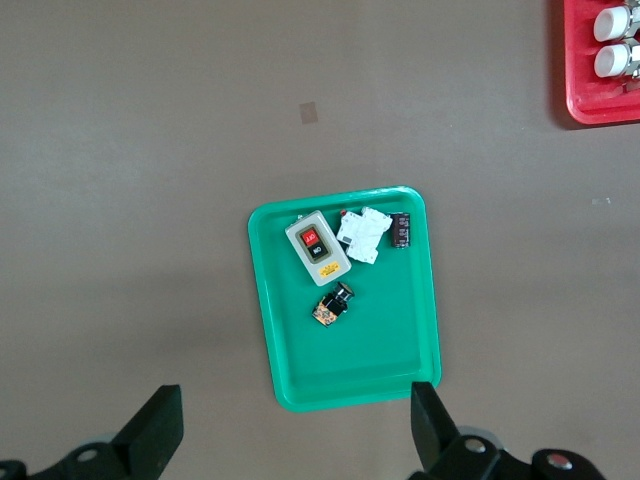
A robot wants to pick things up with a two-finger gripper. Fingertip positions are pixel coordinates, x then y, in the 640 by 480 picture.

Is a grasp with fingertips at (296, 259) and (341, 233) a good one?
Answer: Yes

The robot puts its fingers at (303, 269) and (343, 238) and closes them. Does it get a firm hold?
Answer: Yes

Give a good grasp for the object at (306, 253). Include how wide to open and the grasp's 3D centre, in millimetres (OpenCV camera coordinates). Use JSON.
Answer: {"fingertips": [[295, 259], [341, 232]], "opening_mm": 79, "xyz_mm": [-7, 3, 582]}

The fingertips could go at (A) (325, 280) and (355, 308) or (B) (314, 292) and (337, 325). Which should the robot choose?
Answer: B

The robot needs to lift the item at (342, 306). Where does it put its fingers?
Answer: [[316, 321], [348, 280]]

